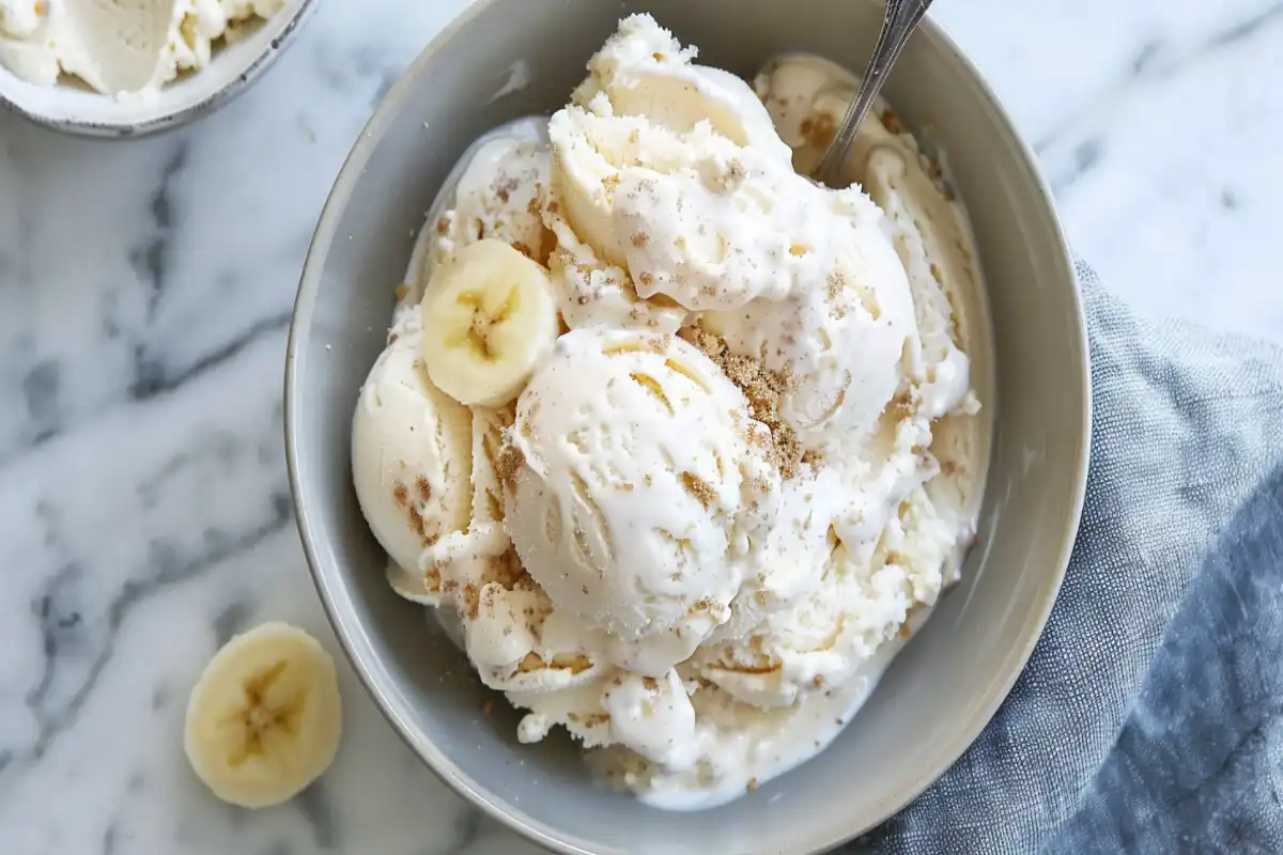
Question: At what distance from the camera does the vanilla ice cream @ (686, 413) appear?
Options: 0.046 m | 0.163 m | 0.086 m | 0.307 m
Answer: 0.307 m

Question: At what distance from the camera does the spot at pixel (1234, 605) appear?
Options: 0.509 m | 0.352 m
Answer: 0.352 m

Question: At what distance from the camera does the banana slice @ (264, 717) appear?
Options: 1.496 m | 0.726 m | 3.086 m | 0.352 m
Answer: 0.352 m

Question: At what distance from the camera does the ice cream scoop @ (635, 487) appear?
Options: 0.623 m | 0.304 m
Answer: 0.304 m

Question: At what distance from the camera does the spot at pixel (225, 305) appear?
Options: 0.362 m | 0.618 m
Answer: 0.362 m

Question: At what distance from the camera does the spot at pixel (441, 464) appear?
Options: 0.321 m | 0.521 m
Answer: 0.321 m

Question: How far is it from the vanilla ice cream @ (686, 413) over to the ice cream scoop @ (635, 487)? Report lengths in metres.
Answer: 0.016 m

